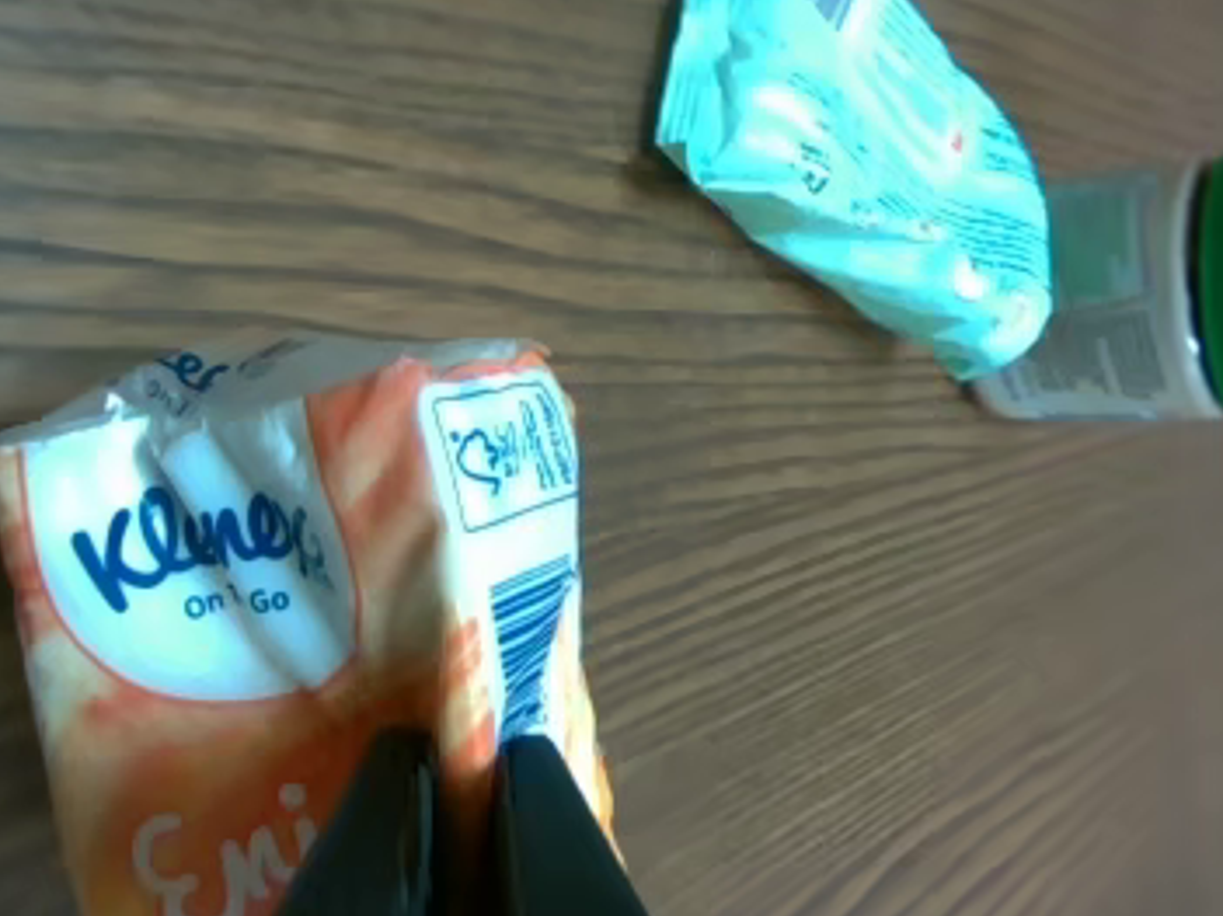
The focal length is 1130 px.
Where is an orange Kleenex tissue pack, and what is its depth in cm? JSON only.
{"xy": [290, 506], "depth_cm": 9.9}
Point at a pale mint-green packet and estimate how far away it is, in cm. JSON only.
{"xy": [831, 130], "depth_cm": 22.3}
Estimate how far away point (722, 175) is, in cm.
21.0
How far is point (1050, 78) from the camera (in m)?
0.367
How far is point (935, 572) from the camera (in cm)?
30.1
